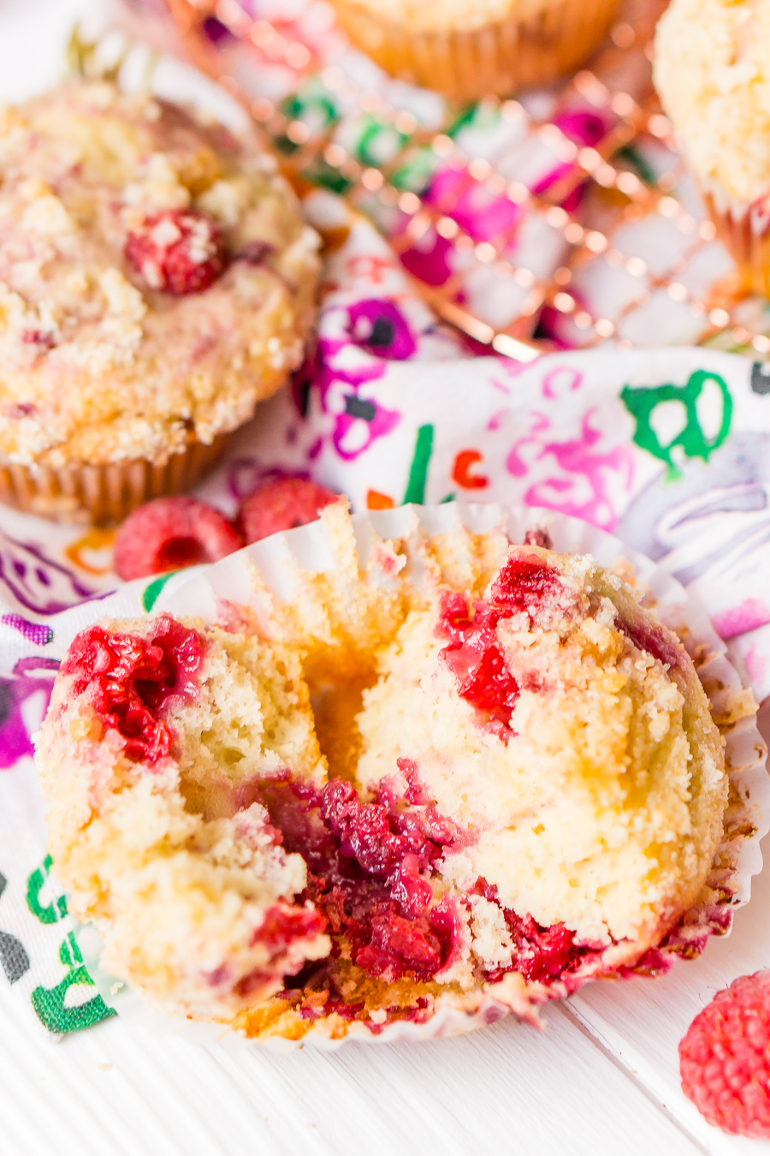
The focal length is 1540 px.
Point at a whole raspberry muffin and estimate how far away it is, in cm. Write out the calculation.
Position in the image: (406, 785)
Opposite edges: (49, 802), (724, 762)
Apparent size = √((724 - 49)² + (802 - 762)²) = 676 px
Physical size ≈ 9.6 cm
Depth = focal length × physical size / apparent size = 1540 × 9.6 / 676 = 21.9 cm
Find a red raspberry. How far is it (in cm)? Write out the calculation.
Position in the image: (171, 538)
Opposite edges: (115, 549), (230, 525)
Apparent size = √((230 - 115)² + (549 - 525)²) = 117 px
Physical size ≈ 2.1 cm
Depth = focal length × physical size / apparent size = 1540 × 2.1 / 117 = 27.6 cm
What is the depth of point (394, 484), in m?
0.278
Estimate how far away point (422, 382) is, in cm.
27.4
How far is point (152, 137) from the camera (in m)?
0.281
